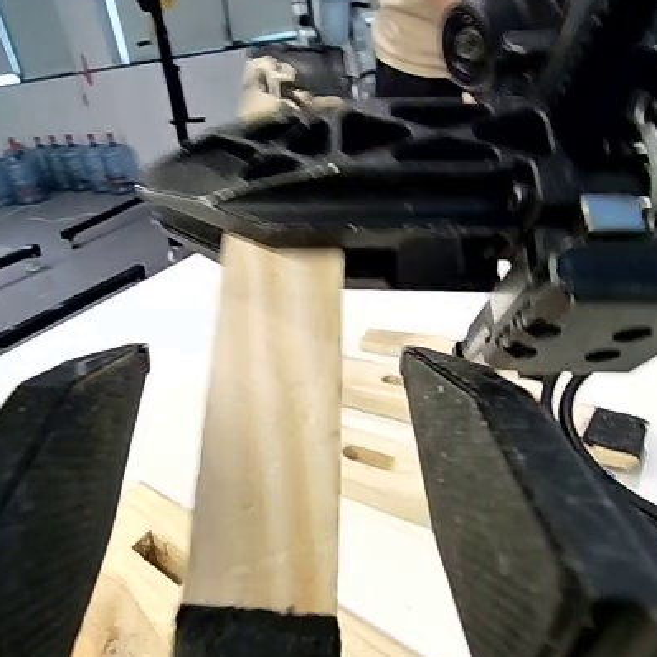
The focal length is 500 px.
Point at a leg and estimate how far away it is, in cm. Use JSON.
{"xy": [273, 433], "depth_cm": 9.2}
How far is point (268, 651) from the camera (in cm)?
7.4
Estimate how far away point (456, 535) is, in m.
0.073
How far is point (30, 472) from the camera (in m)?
0.061
